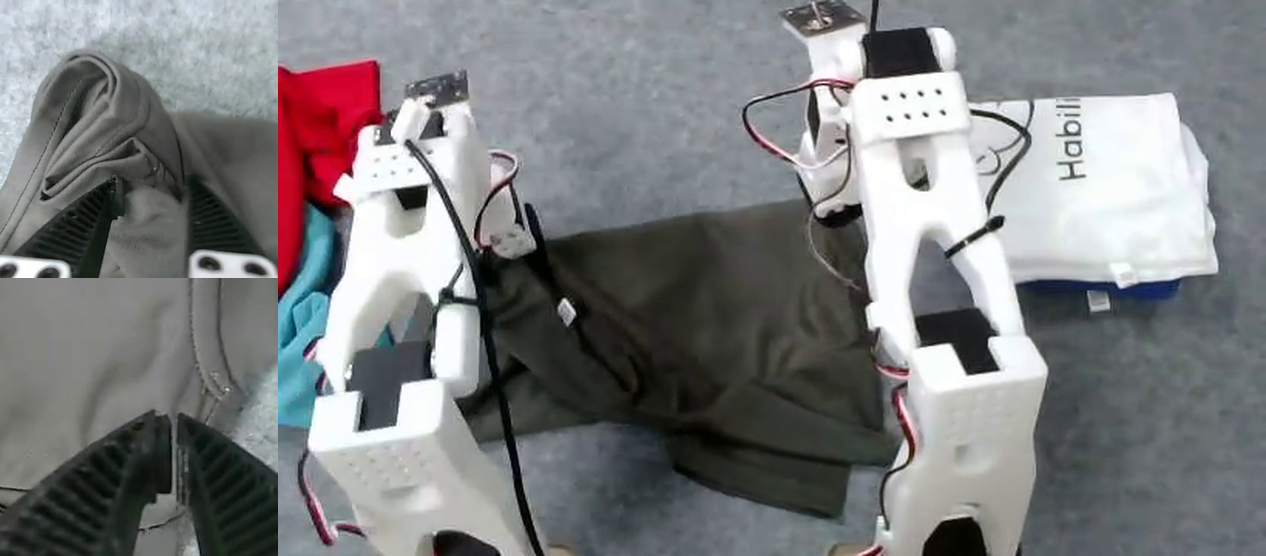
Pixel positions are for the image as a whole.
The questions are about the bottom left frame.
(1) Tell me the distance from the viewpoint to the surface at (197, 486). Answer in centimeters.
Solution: It's 11.2 cm away.
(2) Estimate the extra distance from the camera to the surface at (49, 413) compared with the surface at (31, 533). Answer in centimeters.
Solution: Roughly 10.3 cm farther from the camera.
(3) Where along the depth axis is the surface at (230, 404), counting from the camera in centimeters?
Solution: Somewhere near 19.2 cm.
